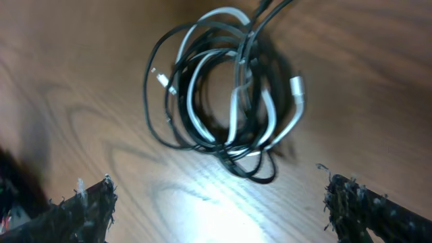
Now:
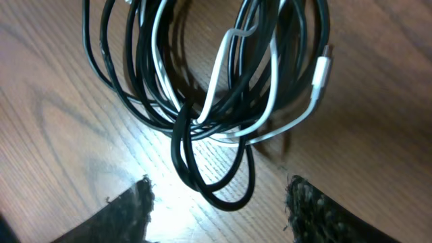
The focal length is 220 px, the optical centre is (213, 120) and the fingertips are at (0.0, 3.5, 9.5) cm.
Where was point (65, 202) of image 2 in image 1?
[134, 224]
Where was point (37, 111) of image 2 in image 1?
[109, 157]
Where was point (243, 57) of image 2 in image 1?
[249, 98]
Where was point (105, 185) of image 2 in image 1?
[165, 199]
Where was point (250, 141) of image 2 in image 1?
[266, 147]
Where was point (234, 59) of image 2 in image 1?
[244, 101]
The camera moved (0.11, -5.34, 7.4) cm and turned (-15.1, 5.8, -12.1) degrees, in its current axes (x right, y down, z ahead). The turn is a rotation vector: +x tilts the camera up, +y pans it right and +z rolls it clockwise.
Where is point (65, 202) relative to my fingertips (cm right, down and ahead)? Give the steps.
Same point in image 1: (134, 224)
Lens distortion: small
Corrected for the turn = (134, 224) rotated by (15.1, -5.8, 12.1) degrees = (101, 143)
Disparity in y = 143 - 202 = -59 px
Pixels from centre = 143 - 120 = 23 px
Depth = (focal length * move down - pixels from centre * move ahead) / disparity = (220 * (-5.34) - 23 * 7.4) / (-59) = (-1174.8 - 170.2) / (-59) = -1345 / (-59) = 22.8 cm
Right of the camera ~ -15.7 cm
Down from the camera ~ 8.6 cm
From the fingertips = (right, down, depth) - fingertips = (-15.7, 8.6, 22.8) - (0.0, 3.5, 9.5) = (-15.7, 5.1, 13.3) cm
Between the fingers? no
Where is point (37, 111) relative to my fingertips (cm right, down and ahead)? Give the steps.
Same point in image 1: (109, 157)
Lens distortion: small
Corrected for the turn = (109, 157) rotated by (15.1, -5.8, 12.1) degrees = (80, 73)
Disparity in x = 80 - 37 = 43 px
Pixels from centre = 80 - 213 = -133 px
Depth = (focal length * move right - pixels from centre * move ahead) / disparity = (220 * 0.11 - (-133) * 7.4) / 43 = (24.2 - (-984.2)) / 43 = 1008.4 / 43 = 23.5 cm
Right of the camera ~ -19.1 cm
Down from the camera ~ -1.0 cm
From the fingertips = (right, down, depth) - fingertips = (-19.1, -1.0, 23.5) - (0.0, 3.5, 9.5) = (-19.1, -4.5, 14.0) cm
Between the fingers? no
